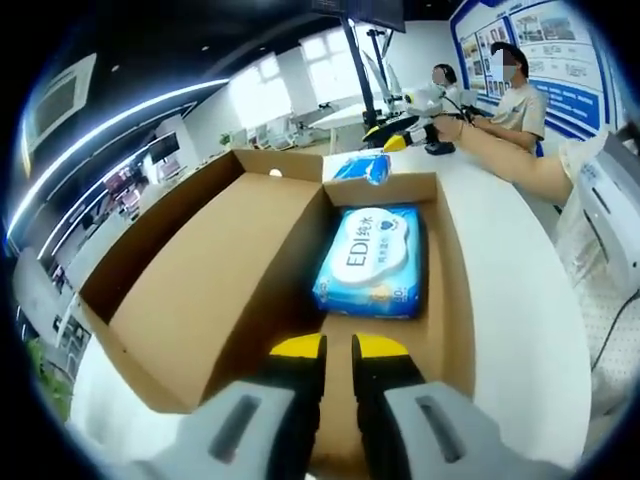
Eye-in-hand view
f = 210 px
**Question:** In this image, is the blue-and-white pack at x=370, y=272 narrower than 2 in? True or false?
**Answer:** False

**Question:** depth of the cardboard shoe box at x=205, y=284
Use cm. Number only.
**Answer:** 15.5

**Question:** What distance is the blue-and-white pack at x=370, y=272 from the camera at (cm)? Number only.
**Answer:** 18.7

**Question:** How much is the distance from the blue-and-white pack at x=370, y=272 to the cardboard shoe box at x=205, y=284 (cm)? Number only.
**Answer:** 14.8

